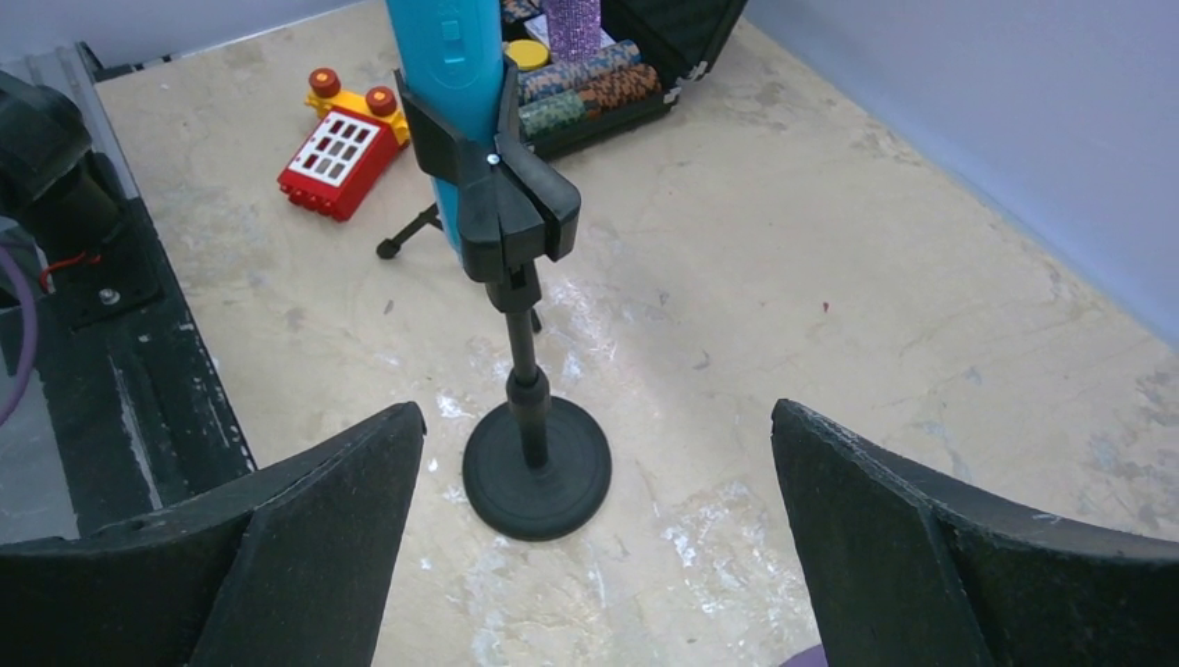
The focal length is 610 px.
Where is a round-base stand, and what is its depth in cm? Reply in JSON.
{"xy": [534, 503], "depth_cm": 42.5}
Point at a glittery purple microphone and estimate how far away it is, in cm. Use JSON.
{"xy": [579, 47], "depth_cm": 40.9}
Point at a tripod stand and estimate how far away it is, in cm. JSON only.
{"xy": [538, 466], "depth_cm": 43.3}
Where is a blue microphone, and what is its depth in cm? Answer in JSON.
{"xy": [448, 34], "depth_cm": 17.9}
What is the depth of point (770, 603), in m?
0.41
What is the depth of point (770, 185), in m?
0.61
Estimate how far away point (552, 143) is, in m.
0.59
